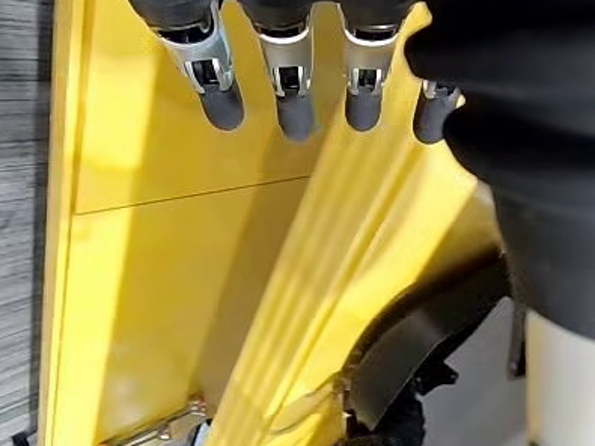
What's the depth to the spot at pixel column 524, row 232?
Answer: 2.7 inches.
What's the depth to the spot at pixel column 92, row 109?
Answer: 21.4 inches.
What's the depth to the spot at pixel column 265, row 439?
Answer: 13.6 inches.
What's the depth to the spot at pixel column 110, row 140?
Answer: 22.9 inches.
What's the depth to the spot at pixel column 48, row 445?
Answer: 33.9 inches.
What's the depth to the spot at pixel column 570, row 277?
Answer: 2.6 inches.
